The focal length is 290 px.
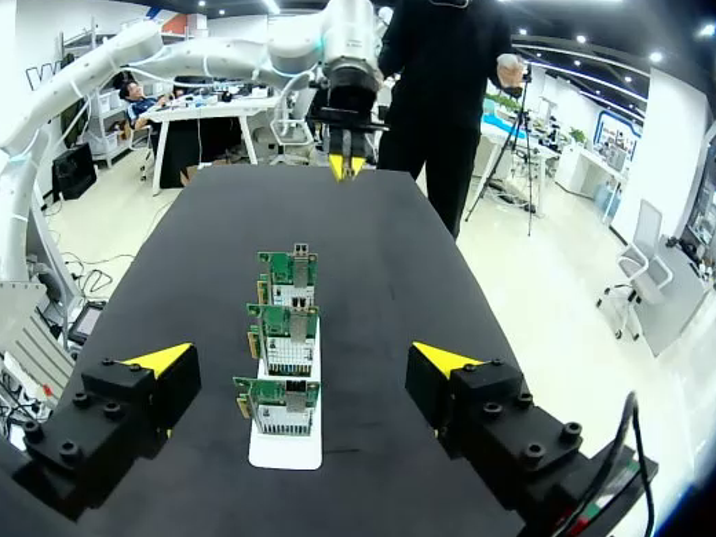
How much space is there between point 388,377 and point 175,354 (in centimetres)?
32.3

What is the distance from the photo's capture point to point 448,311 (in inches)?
18.32

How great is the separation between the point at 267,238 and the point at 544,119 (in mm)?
3395

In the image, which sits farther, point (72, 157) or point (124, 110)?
point (124, 110)

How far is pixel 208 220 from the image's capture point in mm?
582

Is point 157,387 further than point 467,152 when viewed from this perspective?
No

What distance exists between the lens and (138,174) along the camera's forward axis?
2.391m

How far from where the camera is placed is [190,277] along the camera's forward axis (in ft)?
1.469

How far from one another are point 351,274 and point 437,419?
0.427 m

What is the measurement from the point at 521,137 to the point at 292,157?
7.086 feet

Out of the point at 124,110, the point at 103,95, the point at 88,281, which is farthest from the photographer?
the point at 124,110

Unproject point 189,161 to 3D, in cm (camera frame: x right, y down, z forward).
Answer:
(-146.1, -93.6, 212.2)

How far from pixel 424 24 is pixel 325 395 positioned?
1111 millimetres

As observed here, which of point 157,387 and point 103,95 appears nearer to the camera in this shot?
point 157,387

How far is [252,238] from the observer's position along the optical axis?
1.806 ft

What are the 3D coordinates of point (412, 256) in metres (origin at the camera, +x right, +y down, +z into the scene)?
(0.106, -0.022, 0.563)

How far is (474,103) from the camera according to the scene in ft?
2.982

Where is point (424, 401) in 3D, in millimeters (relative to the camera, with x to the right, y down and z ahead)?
(25, 47, 95)

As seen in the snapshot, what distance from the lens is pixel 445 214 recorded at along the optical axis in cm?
122.2

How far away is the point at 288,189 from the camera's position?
0.721 m

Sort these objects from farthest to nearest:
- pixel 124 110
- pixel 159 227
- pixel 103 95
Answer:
pixel 124 110 → pixel 103 95 → pixel 159 227

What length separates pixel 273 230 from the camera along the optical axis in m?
0.580

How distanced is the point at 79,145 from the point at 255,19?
469.4 centimetres
